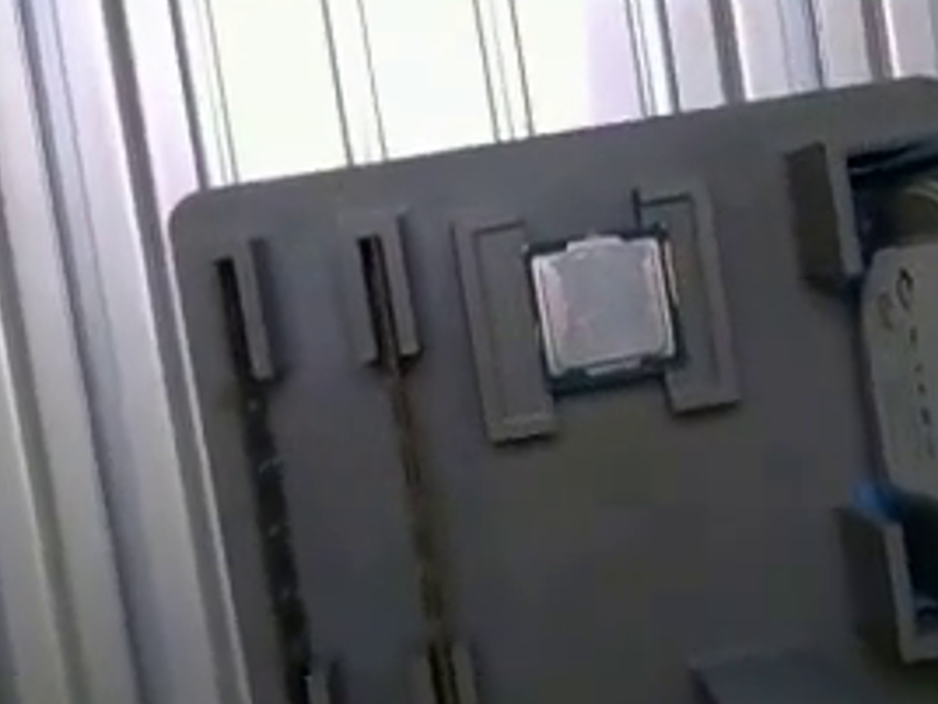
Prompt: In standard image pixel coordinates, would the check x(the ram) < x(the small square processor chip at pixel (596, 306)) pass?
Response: yes

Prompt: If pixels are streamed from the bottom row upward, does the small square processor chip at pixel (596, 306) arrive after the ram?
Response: yes

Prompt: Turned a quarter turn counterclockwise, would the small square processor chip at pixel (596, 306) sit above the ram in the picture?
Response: yes

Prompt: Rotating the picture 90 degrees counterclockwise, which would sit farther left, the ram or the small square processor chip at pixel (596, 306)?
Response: the small square processor chip

